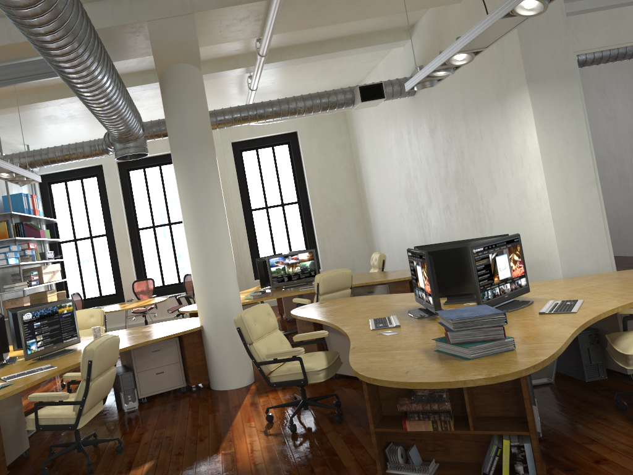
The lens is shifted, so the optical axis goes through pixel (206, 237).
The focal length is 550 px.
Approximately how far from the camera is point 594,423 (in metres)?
3.72

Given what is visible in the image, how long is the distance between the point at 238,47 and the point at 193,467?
603cm

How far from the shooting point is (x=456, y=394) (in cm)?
327

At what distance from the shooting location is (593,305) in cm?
395

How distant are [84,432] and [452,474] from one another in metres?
3.57

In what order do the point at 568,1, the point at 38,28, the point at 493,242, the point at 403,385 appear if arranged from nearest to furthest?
1. the point at 403,385
2. the point at 38,28
3. the point at 493,242
4. the point at 568,1

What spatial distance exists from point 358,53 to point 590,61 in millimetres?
3656

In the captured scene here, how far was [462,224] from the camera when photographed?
7.94m

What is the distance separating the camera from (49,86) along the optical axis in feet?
27.6

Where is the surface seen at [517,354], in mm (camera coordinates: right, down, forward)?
(1736, 651, 3063)

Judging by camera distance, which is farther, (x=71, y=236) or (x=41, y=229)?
(x=71, y=236)

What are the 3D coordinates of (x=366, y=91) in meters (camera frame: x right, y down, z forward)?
(2.47, -2.25, 8.46)

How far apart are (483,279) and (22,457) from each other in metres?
4.25

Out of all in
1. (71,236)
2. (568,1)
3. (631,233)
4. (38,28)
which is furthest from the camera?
(71,236)

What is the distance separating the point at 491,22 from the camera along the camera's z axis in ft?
13.2

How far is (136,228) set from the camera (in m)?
13.1

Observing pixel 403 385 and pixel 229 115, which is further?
pixel 229 115

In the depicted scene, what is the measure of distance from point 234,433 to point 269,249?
16130 mm

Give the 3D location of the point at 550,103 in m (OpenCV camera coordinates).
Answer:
(3.69, -1.44, 5.89)

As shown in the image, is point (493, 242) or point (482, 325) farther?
point (493, 242)

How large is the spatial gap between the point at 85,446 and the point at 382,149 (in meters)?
8.30

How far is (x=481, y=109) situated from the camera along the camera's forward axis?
690cm

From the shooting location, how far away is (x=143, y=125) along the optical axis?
8.71 m
